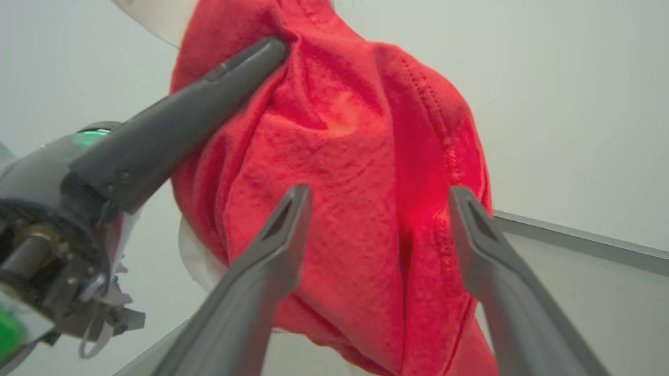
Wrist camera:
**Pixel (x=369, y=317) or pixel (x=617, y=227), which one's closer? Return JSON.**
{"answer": "pixel (x=369, y=317)"}

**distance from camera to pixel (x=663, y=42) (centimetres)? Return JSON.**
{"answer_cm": 47.0}

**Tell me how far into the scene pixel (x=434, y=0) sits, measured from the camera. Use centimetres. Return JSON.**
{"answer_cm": 69.7}

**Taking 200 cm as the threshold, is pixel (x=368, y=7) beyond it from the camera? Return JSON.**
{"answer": false}

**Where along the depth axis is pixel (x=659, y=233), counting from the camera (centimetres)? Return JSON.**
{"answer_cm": 60.7}

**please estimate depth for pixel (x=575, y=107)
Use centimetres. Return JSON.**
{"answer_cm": 60.7}

